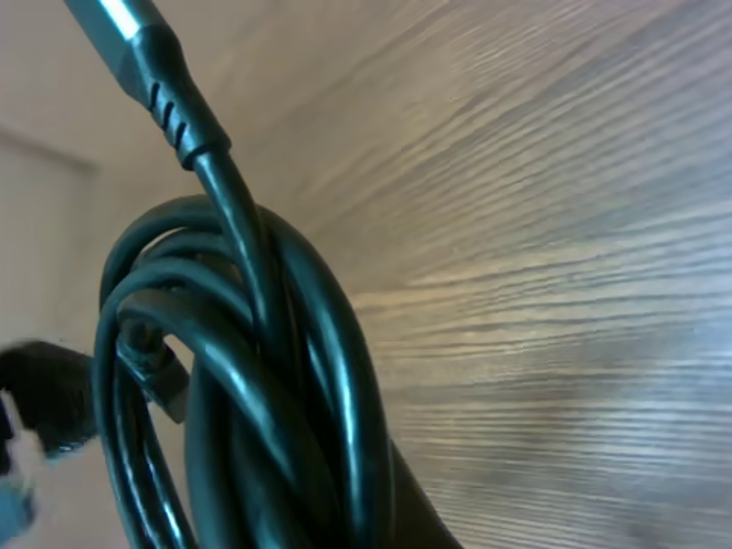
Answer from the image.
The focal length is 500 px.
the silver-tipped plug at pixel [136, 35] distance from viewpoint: 77 millimeters
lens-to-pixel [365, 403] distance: 71 millimeters
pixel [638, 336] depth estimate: 246 millimeters
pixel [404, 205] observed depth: 368 millimeters
